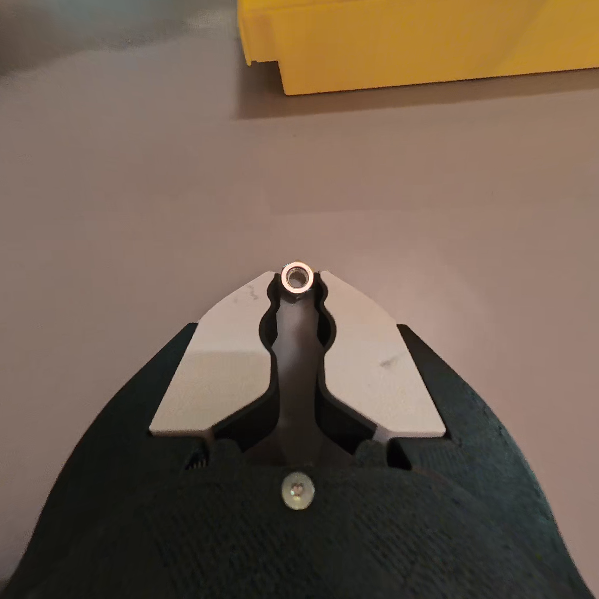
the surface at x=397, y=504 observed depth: 4.9 cm
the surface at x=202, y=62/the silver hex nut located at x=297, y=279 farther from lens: the surface at x=202, y=62
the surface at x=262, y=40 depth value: 14.5 cm
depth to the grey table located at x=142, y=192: 17.2 cm
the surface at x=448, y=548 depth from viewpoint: 4.5 cm
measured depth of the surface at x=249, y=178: 17.0 cm
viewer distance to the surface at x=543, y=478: 12.7 cm
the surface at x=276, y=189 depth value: 16.7 cm
